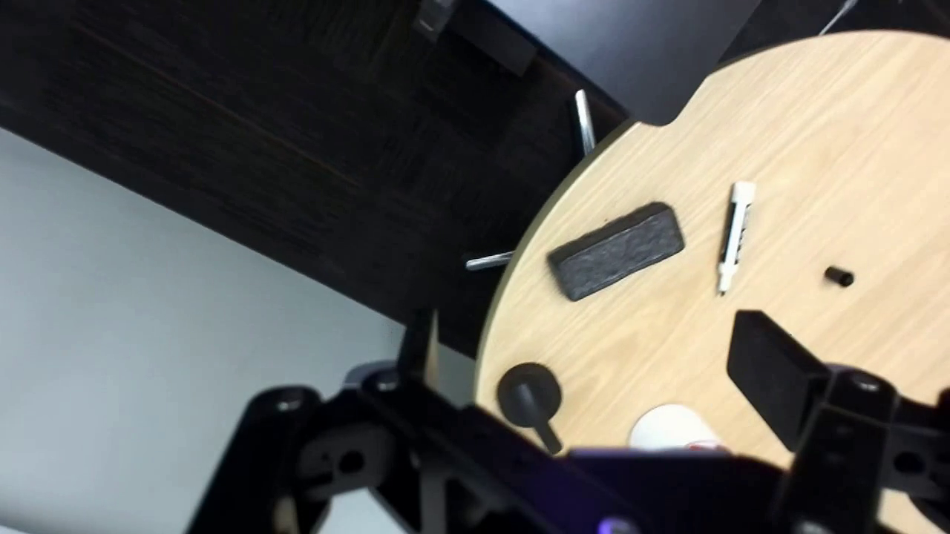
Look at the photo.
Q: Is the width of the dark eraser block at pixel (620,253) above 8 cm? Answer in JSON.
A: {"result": false}
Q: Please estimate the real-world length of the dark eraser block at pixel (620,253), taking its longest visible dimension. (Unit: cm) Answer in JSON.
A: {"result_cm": 12.7}
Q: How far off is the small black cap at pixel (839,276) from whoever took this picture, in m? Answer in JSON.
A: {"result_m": 0.577}
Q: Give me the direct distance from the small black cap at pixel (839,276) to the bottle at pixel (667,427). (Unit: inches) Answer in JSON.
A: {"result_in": 9.5}
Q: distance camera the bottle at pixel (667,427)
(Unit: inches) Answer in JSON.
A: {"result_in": 23.3}
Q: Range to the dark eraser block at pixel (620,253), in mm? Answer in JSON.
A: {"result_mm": 520}
